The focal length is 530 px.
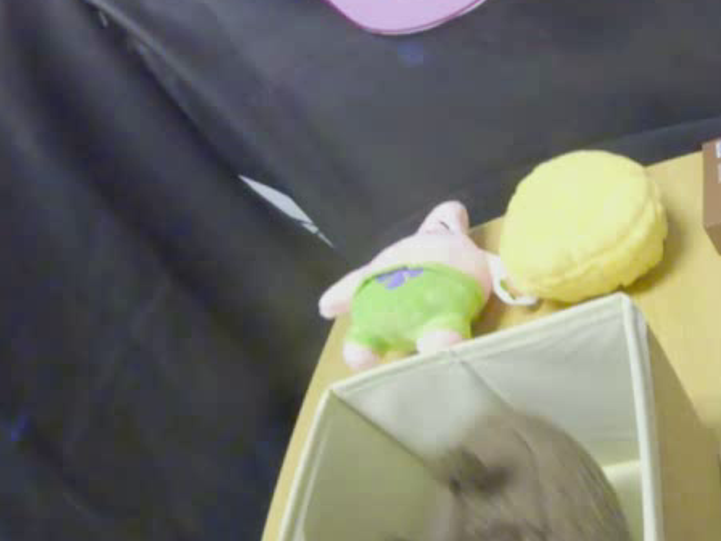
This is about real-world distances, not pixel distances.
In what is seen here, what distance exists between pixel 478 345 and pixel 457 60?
624mm

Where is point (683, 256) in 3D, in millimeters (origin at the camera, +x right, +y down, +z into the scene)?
(282, -26, 413)

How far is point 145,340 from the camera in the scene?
2.391ft

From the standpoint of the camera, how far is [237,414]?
777 millimetres

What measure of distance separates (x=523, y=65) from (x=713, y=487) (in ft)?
2.231

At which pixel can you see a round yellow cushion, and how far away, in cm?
(580, 226), 41.0 cm

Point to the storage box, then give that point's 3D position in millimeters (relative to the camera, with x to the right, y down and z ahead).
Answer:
[358,520], at (-10, 164, 281)

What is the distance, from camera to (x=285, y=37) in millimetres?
794

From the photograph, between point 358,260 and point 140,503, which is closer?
point 140,503

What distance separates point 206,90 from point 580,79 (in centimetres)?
62.1

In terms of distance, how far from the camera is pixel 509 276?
1.575 feet

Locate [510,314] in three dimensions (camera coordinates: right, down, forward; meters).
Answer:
(0.149, 0.050, 0.509)

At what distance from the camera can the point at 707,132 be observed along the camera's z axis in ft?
2.060

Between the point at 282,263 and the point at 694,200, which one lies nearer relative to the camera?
the point at 694,200

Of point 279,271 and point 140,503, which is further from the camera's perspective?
point 279,271

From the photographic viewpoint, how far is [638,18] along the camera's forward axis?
57.4cm

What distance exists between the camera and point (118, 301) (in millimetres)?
719

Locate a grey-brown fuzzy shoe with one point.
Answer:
(520,520)

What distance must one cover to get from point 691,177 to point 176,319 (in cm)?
71.6

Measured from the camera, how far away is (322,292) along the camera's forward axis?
990 mm
